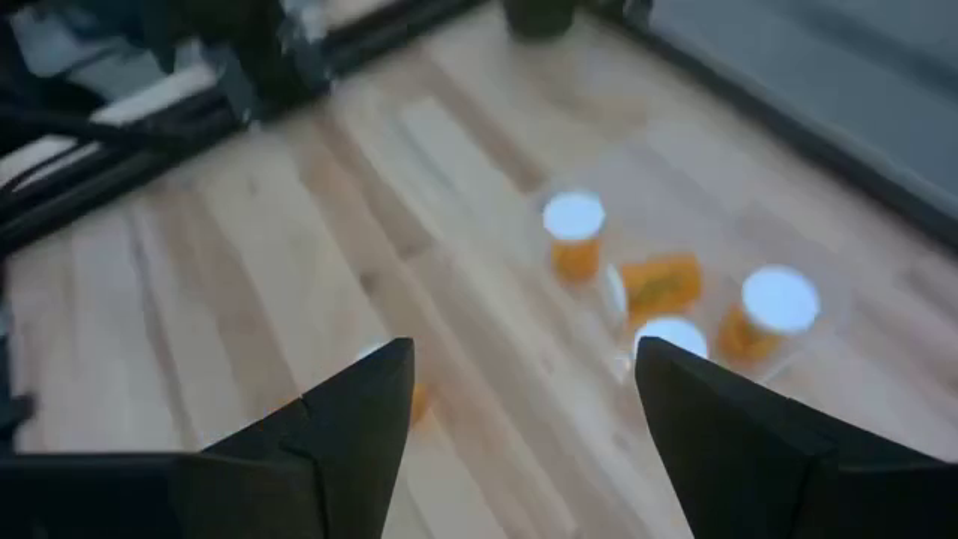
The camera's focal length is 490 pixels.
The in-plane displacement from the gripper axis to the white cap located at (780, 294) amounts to 18.2 cm to the right and 6.7 cm down.
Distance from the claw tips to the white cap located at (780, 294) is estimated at 27.3 cm.
